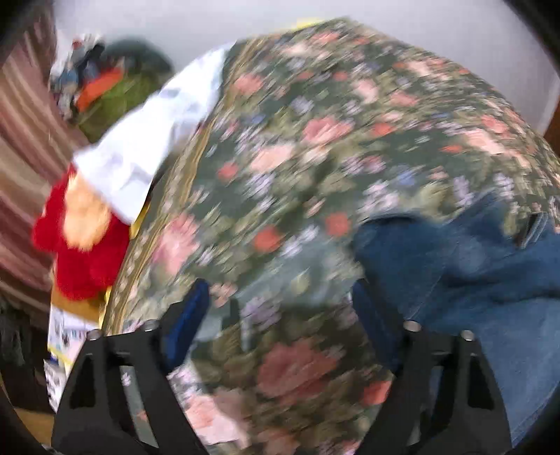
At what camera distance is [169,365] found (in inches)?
2.35

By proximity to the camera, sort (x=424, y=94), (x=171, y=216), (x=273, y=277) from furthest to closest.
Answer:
(x=424, y=94) > (x=171, y=216) > (x=273, y=277)

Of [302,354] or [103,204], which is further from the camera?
[103,204]

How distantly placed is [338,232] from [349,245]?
0.047 feet

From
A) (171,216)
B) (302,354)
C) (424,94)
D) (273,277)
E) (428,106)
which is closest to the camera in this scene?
(302,354)

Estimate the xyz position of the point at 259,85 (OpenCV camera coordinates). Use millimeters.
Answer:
(-31, -206, 267)

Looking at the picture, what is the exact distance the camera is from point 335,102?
10.02 inches

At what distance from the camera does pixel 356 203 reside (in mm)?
168

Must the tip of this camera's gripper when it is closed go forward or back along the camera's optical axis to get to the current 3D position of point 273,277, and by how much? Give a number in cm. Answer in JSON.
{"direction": "forward", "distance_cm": 2.9}

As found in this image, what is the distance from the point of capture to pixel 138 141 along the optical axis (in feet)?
0.881

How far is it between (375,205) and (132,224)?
0.272 meters

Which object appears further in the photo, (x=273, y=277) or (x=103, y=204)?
(x=103, y=204)

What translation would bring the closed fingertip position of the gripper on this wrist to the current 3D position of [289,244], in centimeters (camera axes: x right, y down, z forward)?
(0.7, -2.0, 3.7)

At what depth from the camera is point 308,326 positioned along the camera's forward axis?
0.466 ft

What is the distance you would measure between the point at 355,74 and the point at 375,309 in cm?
34.3

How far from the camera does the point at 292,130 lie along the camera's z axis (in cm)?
24.2

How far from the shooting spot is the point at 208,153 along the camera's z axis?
0.772 feet

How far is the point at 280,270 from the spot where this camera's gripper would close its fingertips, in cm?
3.1

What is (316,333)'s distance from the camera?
138 mm

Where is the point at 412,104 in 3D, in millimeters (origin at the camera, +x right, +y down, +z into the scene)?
(195, -178, 237)

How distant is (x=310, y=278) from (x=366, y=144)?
0.137 m

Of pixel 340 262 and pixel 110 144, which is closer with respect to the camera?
pixel 340 262

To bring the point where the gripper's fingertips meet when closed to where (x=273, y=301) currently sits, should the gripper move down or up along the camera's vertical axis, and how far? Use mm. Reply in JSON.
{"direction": "down", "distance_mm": 22}

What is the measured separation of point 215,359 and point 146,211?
180 mm

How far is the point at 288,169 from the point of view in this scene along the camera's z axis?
19.2 cm

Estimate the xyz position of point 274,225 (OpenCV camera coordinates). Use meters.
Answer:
(-0.005, 0.000, 0.170)

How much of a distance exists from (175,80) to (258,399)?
58.2 centimetres
